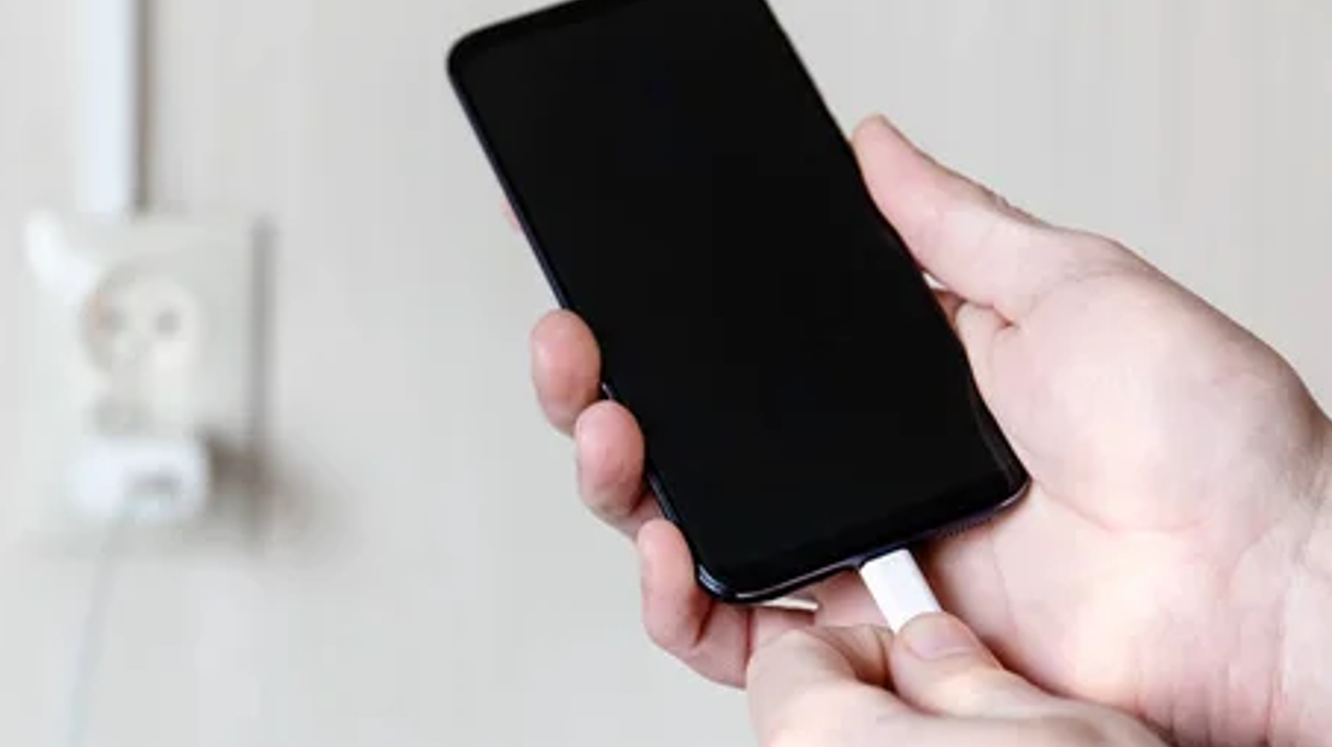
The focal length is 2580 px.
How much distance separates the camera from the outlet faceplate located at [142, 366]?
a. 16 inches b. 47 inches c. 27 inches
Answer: b. 47 inches
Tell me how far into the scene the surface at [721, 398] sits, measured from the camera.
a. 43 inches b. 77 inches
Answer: a. 43 inches
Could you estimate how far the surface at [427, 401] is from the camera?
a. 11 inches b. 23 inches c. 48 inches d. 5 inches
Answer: c. 48 inches
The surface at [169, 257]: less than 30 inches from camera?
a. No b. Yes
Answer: a. No
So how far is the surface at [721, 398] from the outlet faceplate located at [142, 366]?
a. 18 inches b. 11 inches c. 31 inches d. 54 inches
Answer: b. 11 inches
